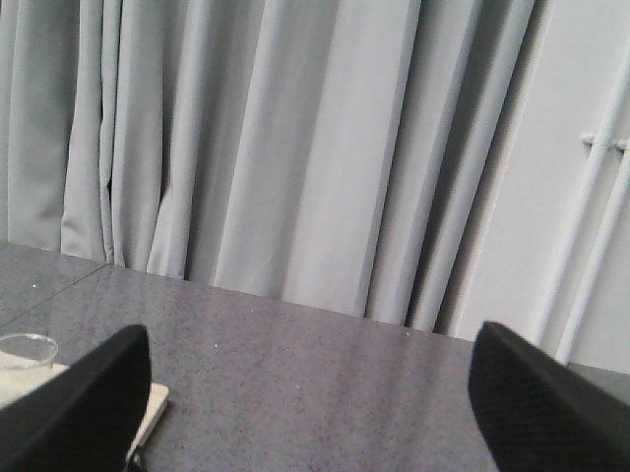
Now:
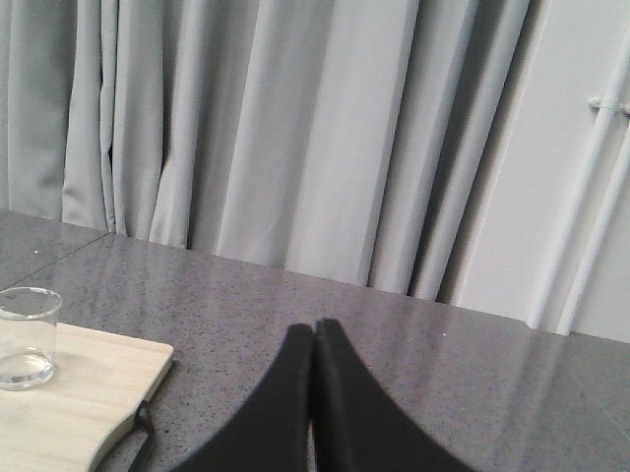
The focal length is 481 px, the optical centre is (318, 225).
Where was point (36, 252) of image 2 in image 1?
[34, 286]
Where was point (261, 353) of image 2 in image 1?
[256, 391]
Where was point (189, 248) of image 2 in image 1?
[187, 278]
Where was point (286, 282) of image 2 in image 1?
[284, 314]
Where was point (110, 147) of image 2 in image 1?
[109, 179]
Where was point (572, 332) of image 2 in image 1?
[570, 363]
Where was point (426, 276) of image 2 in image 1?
[424, 306]
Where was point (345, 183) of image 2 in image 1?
[341, 214]
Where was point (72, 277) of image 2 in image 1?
[69, 312]
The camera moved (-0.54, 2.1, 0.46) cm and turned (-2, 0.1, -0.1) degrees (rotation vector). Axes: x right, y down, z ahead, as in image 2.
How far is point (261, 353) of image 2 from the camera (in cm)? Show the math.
Same point in image 1: (256, 391)
Lens distortion: small
With the camera's turn undone = (256, 391) rotated by (2, -0.1, 0.1) degrees = (256, 372)
Disparity in y = 372 - 353 = 19 px
Pixels from centre = 372 - 225 = 147 px
Depth = (focal length · move down - pixels from centre · move ahead) / disparity = (481 · 2.1 - 147 · 0.46) / 19 = (1010.1 - 67.62) / 19 = 942.48 / 19 = 49.6 cm
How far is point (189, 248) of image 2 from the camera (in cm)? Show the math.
Same point in image 1: (187, 278)
Lens distortion: small
With the camera's turn undone = (187, 278) rotated by (2, -0.1, 0.1) degrees = (186, 261)
Disparity in y = 261 - 248 = 13 px
Pixels from centre = 261 - 225 = 36 px
Depth = (focal length · move down - pixels from centre · move ahead) / disparity = (481 · 2.1 - 36 · 0.46) / 13 = (1010.1 - 16.56) / 13 = 993.54 / 13 = 76.4 cm
